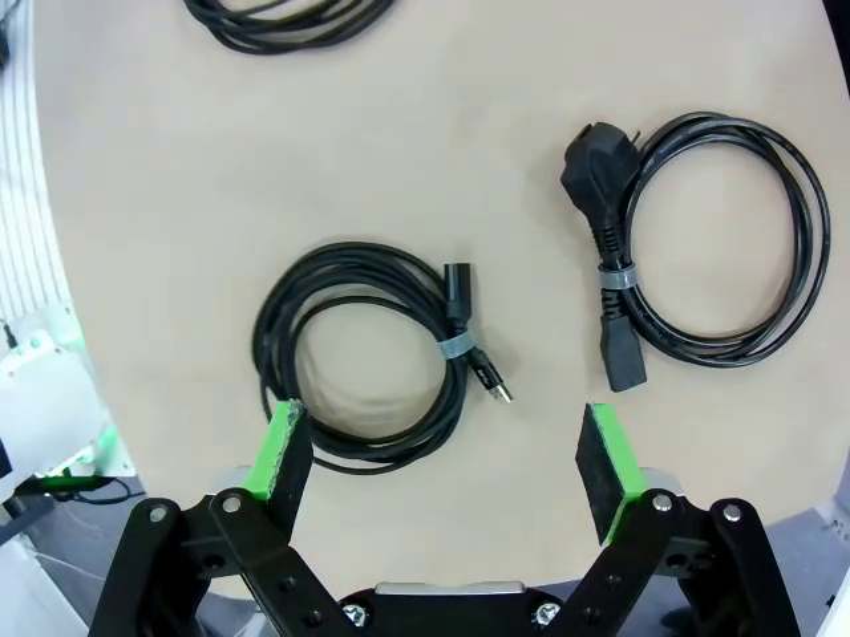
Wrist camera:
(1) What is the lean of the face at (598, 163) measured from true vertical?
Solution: around 85°
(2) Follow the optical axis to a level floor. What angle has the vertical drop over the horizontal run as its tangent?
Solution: around 73°
